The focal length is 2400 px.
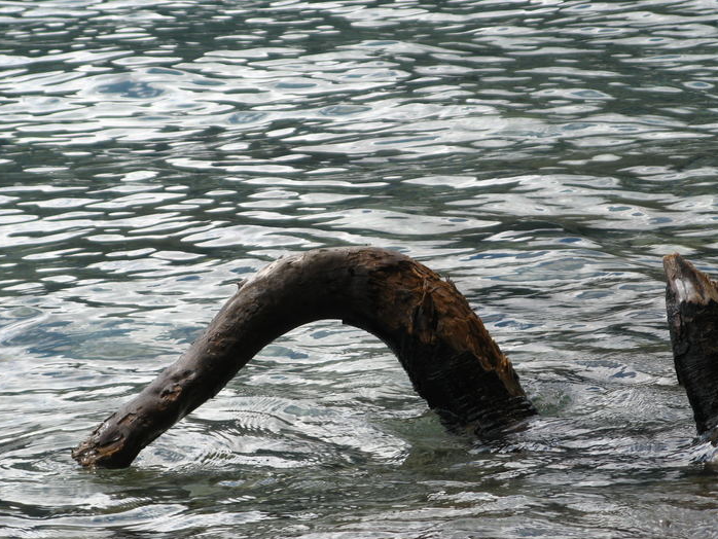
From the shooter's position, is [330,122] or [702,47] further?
[702,47]

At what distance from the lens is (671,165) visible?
18.7 meters

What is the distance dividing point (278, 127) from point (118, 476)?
1460cm

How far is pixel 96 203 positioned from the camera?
18.6 metres

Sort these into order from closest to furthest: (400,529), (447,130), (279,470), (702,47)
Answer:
(400,529) < (279,470) < (447,130) < (702,47)

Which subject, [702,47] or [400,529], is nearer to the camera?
[400,529]

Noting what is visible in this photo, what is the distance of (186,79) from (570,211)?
1106 centimetres

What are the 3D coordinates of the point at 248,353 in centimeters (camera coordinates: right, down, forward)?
(-41, 31, 898)

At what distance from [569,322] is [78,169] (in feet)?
29.1

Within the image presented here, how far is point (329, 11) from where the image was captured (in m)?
34.7

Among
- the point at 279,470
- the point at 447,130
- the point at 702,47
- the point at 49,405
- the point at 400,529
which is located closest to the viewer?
the point at 400,529

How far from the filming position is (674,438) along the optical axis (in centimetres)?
867

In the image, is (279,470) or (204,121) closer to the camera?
(279,470)

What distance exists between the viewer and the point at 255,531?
7.33 metres

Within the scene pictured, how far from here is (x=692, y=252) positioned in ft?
47.7

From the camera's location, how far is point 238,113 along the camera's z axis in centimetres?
2439

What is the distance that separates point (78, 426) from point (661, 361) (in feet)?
8.90

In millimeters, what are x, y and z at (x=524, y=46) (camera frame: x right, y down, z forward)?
(1970, -2657, 28617)

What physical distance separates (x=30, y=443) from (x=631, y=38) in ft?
65.7

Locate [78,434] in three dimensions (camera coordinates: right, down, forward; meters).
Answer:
(-1.15, 0.67, 9.81)

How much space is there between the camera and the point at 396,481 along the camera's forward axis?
329 inches

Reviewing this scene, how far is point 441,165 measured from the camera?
64.9 feet

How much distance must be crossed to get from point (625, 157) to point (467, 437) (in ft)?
34.5
